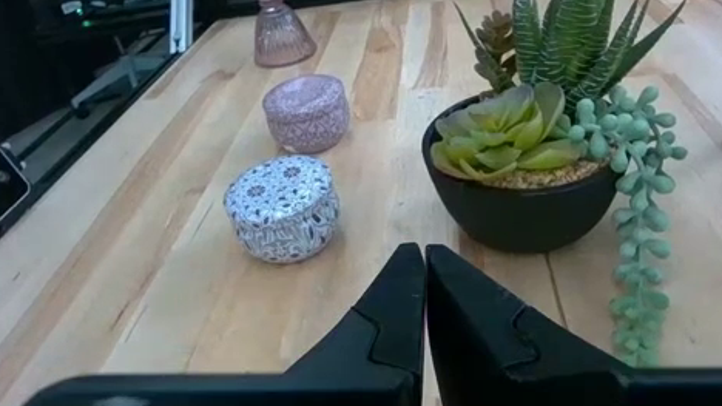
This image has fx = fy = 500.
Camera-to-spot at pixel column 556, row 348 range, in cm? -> 6.3 centimeters
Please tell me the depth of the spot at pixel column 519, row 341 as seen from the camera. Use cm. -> 6.5 centimeters
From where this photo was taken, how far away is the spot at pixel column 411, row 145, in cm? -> 36.3 centimeters
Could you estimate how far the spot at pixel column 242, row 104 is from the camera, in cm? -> 47.0 centimeters
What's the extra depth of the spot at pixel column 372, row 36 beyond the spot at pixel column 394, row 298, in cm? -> 47.2 centimeters
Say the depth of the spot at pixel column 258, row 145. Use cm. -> 40.2 centimeters
